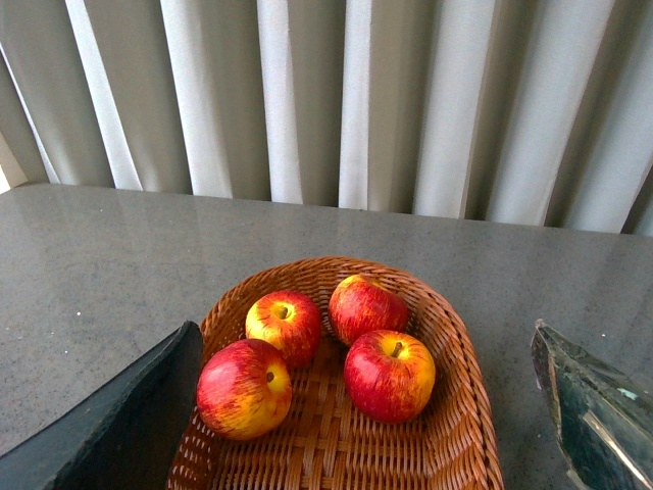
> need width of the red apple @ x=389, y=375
0.069 m.
